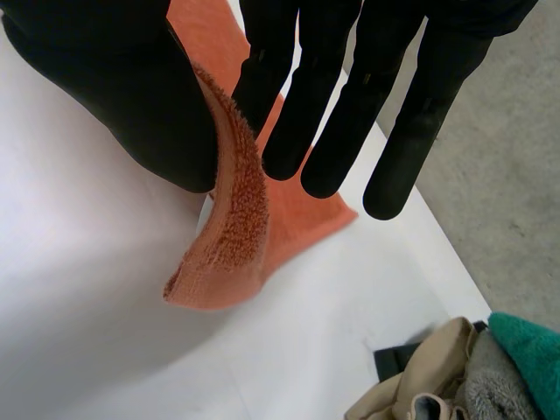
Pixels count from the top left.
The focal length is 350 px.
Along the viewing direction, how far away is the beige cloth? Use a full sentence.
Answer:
The beige cloth sits 30.3cm from the camera.
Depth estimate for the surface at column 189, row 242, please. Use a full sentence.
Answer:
Seen from the camera, the surface at column 189, row 242 lies at a depth of 27.0cm.
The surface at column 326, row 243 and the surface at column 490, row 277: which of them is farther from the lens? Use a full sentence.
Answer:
Between the surface at column 326, row 243 and the surface at column 490, row 277, the one lying at greater depth is the surface at column 490, row 277.
